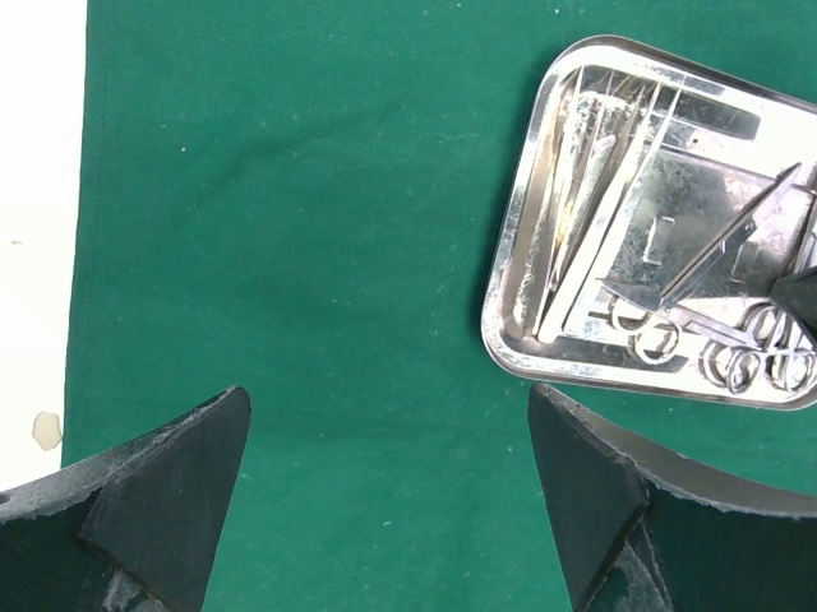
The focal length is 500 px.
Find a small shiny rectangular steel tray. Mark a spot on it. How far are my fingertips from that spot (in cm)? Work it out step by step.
Where the fingertips would meet: at (389, 392), depth ~ 14.8 cm
Small shiny rectangular steel tray: at (651, 147), depth ~ 24.7 cm
Ahead = object depth - fingertip depth = 24.7 - 14.8 = 9.9 cm
Right of the fingertips ~ 12.6 cm
Down from the fingertips ~ -10.6 cm
Distance = sqrt(ahead**2 + right**2 + down**2) = sqrt(9.9**2 + 12.6**2 + (-10.6)**2) = 19.2 cm
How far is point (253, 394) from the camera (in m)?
0.238
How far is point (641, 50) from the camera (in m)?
0.229
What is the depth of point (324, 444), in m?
0.253
